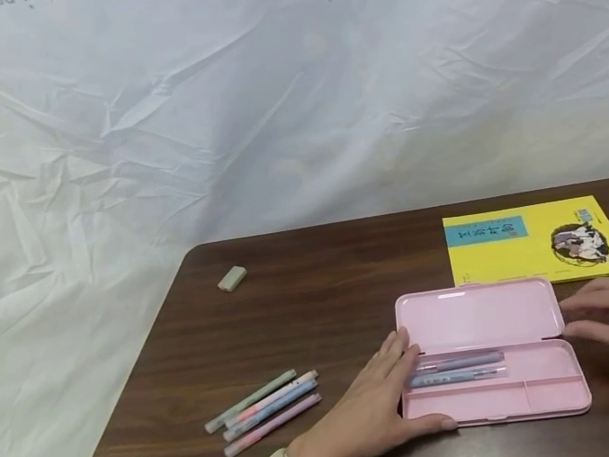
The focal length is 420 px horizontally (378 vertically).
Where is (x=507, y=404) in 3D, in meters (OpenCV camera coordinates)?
(0.211, 0.208, 0.402)

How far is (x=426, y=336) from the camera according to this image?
1.614 feet

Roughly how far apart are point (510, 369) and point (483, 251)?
0.670 feet

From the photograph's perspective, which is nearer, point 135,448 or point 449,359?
point 449,359

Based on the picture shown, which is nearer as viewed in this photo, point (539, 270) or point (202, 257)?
point (539, 270)

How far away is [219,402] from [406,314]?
261 mm

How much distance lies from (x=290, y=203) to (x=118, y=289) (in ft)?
0.912

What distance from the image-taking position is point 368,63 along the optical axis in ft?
1.725

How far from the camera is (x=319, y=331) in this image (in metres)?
0.585

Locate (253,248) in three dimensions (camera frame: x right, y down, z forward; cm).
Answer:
(-8.5, 3.9, 78.3)

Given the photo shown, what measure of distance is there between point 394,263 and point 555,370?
0.283 metres

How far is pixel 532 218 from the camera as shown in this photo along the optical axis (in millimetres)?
575

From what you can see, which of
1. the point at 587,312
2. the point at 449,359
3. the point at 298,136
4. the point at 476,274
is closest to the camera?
the point at 587,312

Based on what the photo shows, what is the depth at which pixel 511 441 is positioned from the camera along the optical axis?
384mm

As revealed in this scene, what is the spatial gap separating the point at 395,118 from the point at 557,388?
0.422 meters

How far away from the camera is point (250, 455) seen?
48.9 cm

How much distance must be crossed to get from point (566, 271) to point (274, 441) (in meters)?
0.427

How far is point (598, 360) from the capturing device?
0.399 meters

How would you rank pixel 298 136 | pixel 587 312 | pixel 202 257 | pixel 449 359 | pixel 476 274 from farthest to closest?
pixel 202 257
pixel 298 136
pixel 476 274
pixel 449 359
pixel 587 312

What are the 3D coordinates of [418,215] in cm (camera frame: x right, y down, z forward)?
(18.8, -2.5, 68.0)

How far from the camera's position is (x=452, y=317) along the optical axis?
484mm

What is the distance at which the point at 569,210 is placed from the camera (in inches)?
21.90
